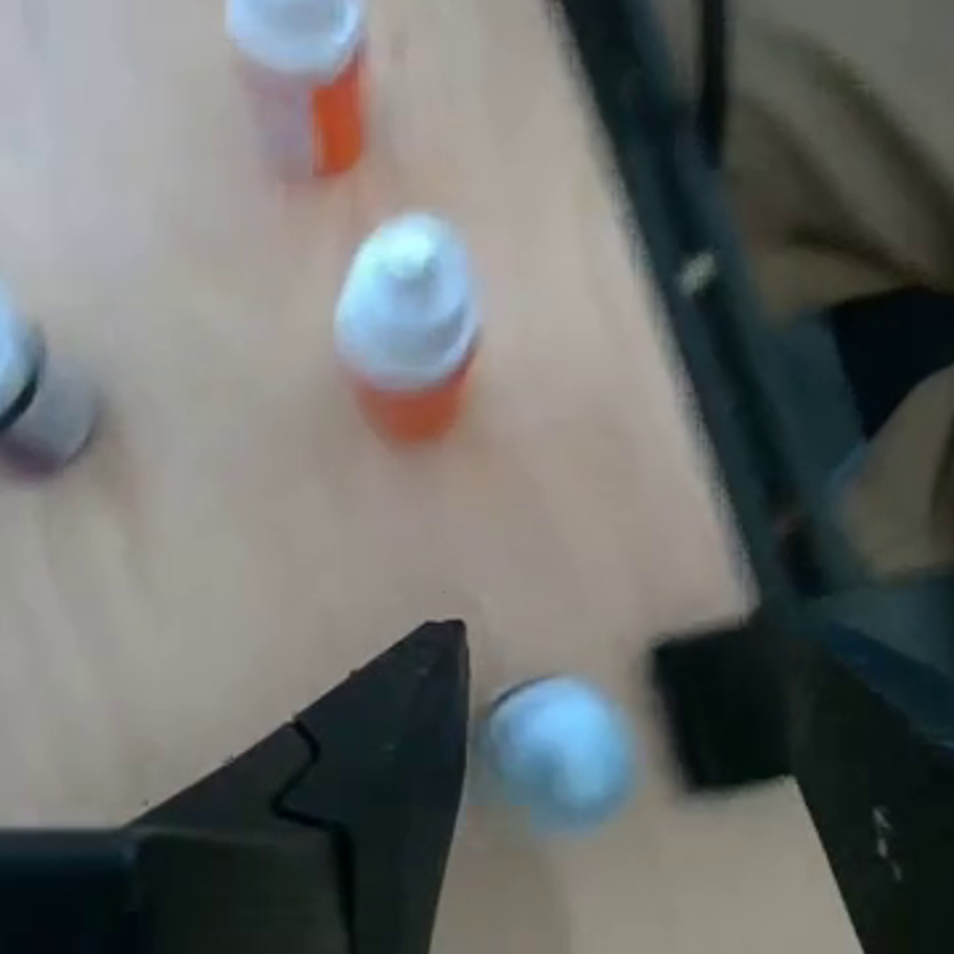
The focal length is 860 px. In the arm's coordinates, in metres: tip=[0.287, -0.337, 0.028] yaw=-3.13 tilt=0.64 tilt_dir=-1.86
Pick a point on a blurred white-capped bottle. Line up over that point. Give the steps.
Blurred white-capped bottle: at (557, 748)
Spot straight below the gripper: (564, 651)
Gap right in the picture: about -0.006 m
Gap up in the picture: about -0.014 m
Picture right, in the arm's axes = (cos(yaw), sin(yaw)) = (cos(-3.13), sin(-3.13)) = (-1.000, -0.012)
Picture up, in the arm's axes = (-sin(yaw), cos(yaw)) = (0.012, -1.000)
Move = gap right * picture right + gap up * picture up = -0.006 * (-1.000, -0.012) + (-0.014) * (0.012, -1.000) = (0.006, 0.014) m
New position = tip + move = (0.287, -0.337) + (0.006, 0.014) = (0.293, -0.323) m
Length of the move = sqrt(0.006^2 + 0.014^2) = 0.015 m
Already lined up (within 0.02 m)? 0.015 < 0.02, so yes
